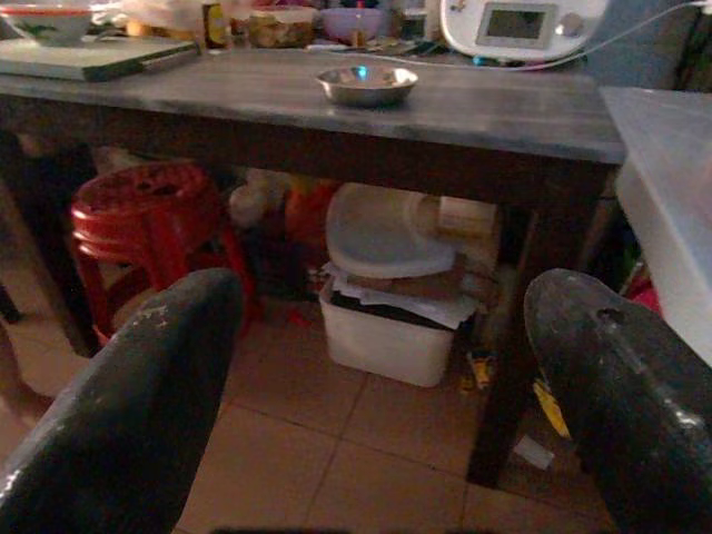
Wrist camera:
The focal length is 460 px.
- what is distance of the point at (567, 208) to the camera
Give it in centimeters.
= 48.2
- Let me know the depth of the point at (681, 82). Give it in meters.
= 0.871
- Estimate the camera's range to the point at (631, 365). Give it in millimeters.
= 65
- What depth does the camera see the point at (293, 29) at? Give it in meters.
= 0.867
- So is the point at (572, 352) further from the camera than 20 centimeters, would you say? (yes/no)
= no
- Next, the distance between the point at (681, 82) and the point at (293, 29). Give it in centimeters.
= 76.4
